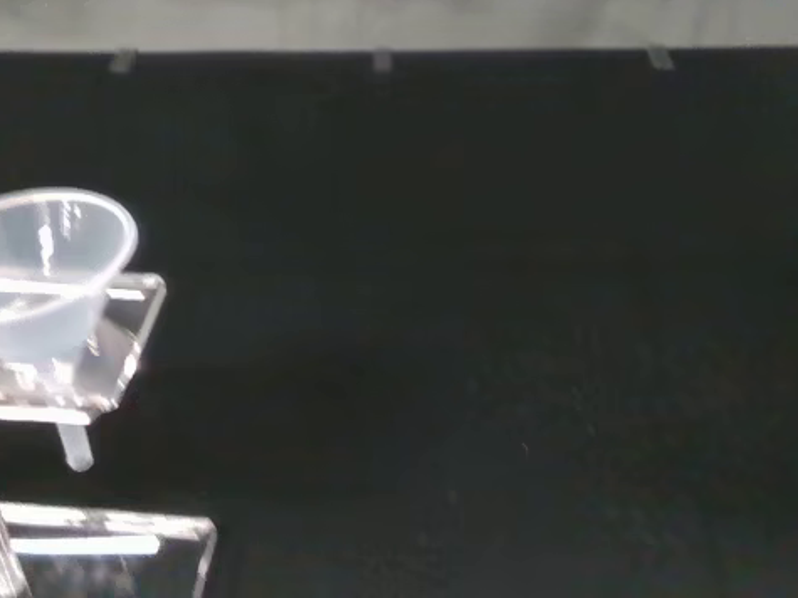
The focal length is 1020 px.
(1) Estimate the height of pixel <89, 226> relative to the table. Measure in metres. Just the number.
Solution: 0.215
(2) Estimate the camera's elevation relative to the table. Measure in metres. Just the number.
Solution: 0.468
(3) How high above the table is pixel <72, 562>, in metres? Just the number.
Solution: 0.000
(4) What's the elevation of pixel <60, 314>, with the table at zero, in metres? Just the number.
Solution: 0.216
